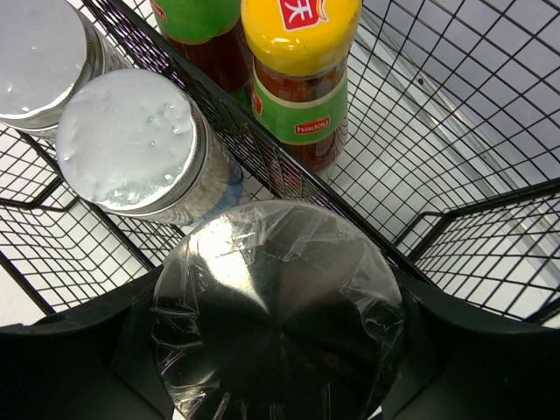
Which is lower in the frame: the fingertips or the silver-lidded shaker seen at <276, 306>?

The silver-lidded shaker seen at <276, 306>.

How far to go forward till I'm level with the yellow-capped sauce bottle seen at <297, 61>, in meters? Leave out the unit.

0.009

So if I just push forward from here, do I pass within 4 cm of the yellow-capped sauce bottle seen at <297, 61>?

Nope.

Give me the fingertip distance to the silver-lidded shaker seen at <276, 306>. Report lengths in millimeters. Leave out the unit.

68

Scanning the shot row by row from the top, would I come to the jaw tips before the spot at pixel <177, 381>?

Yep.

